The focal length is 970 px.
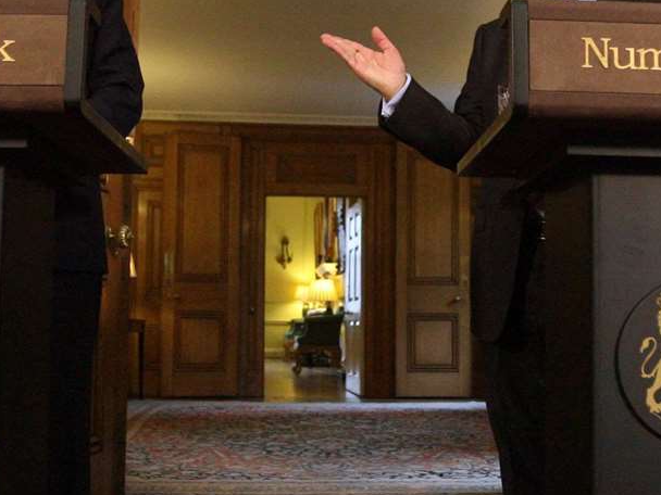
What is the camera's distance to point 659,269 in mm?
1149

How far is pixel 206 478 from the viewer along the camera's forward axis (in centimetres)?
412

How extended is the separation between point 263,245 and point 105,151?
27.1 feet

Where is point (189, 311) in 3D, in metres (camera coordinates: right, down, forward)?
(-1.37, 0.63, 9.39)

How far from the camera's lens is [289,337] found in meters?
15.7

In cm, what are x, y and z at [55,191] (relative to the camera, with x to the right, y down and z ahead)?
(-40, -8, 139)

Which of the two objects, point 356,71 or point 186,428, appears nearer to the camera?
point 356,71

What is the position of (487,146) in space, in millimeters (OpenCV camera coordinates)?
(196, -126, 1210)

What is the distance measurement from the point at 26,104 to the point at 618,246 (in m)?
0.69

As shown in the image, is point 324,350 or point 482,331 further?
point 324,350

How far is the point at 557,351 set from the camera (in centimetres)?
126

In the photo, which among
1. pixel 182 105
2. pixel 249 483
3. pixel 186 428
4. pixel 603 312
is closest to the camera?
pixel 603 312

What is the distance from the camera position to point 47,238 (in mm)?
1316

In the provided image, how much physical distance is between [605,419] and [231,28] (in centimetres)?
664

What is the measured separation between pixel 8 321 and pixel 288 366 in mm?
14232

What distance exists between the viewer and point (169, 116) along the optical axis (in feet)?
31.8

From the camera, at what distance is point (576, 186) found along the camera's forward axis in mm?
1207

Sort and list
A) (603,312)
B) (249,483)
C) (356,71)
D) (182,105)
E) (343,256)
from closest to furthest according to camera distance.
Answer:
1. (603,312)
2. (356,71)
3. (249,483)
4. (182,105)
5. (343,256)

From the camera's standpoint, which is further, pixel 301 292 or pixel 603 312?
pixel 301 292

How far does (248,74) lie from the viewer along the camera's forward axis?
8553 millimetres

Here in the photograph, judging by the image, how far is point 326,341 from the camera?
14.0 m

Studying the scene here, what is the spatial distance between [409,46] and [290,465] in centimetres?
426

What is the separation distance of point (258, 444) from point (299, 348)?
858 cm
